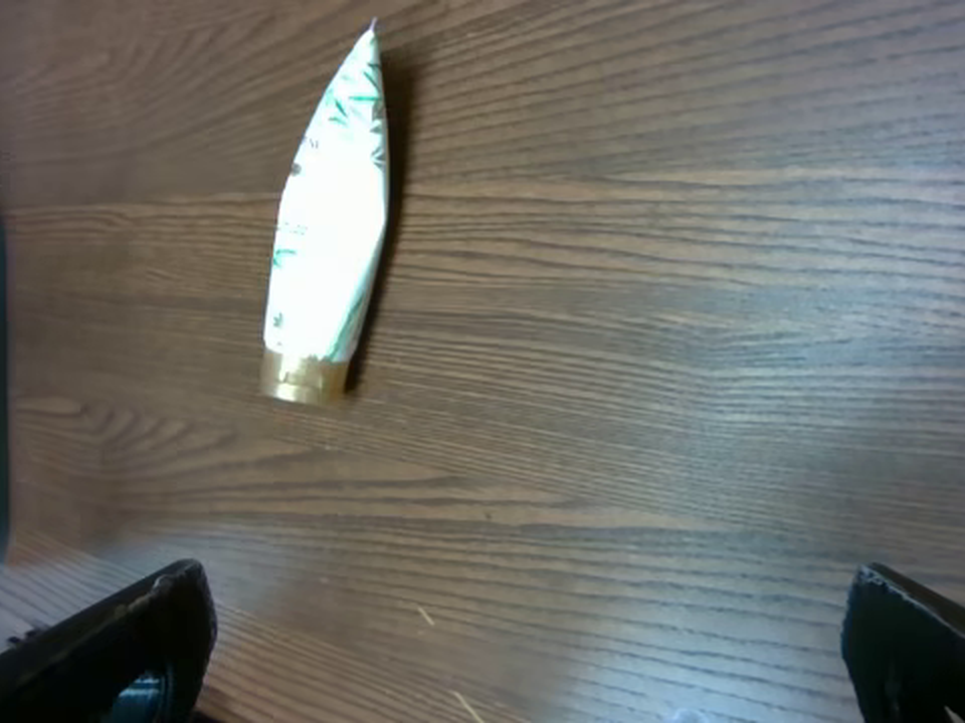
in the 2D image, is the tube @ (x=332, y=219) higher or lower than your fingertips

higher

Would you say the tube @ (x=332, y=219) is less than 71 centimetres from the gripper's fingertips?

yes

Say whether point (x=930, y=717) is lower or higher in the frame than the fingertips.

lower

